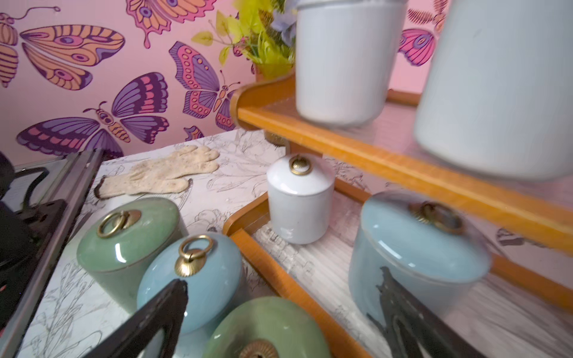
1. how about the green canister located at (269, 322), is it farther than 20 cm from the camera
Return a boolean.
false
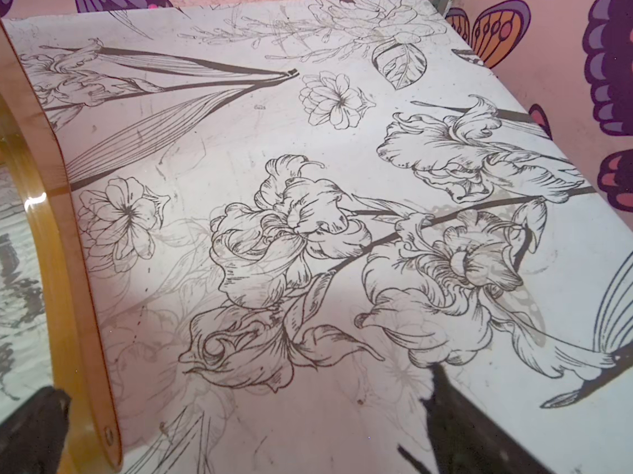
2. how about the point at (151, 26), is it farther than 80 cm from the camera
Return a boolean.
false
